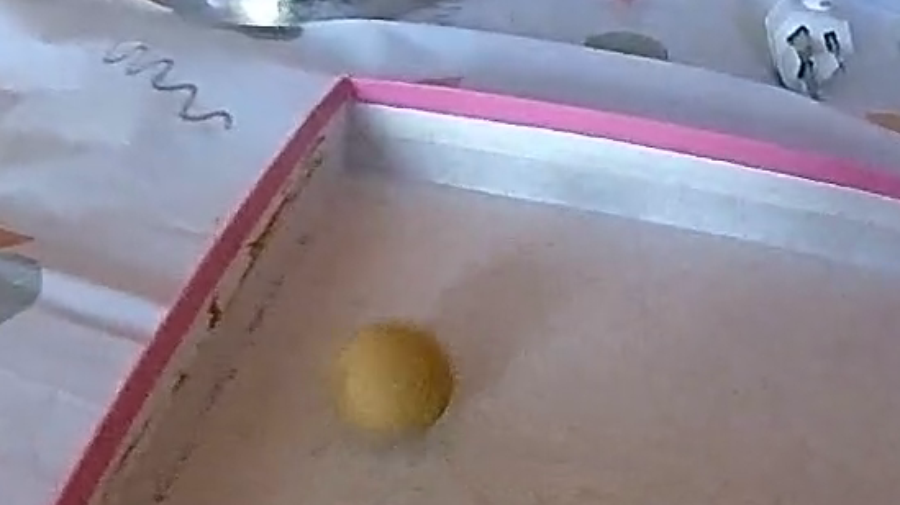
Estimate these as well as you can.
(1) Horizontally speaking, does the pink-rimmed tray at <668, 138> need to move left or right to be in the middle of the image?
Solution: left
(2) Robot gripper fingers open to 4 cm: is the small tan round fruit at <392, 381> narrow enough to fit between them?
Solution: Yes
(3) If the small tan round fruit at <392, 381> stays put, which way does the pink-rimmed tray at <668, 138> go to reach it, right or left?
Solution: left
